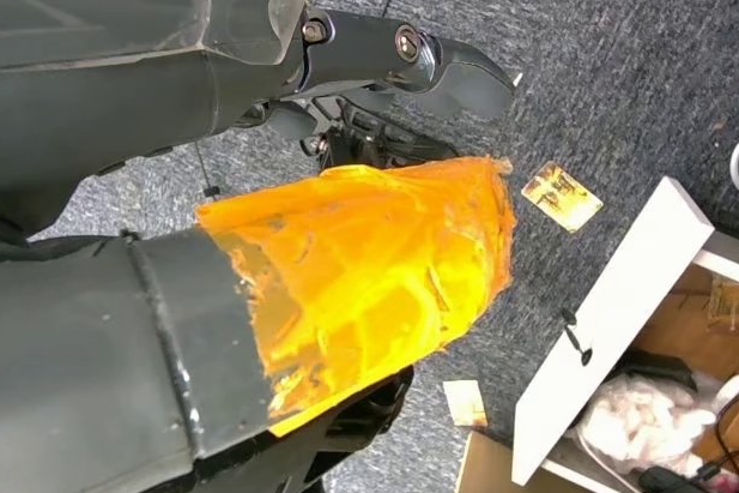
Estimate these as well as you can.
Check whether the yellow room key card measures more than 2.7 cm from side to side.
Yes.
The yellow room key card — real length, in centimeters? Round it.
9
